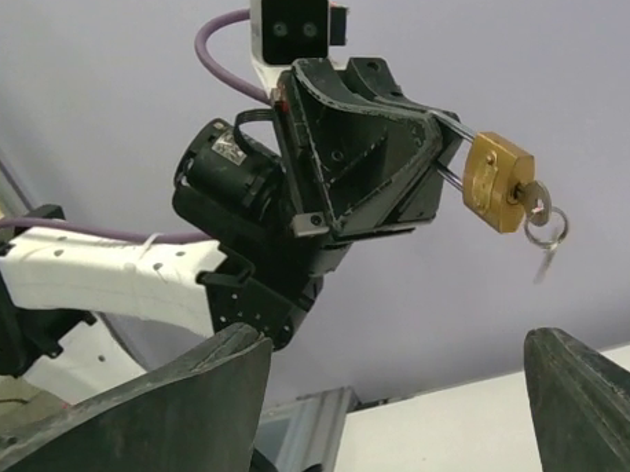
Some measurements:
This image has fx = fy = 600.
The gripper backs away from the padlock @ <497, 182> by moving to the left.
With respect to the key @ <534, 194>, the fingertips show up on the left side of the frame.
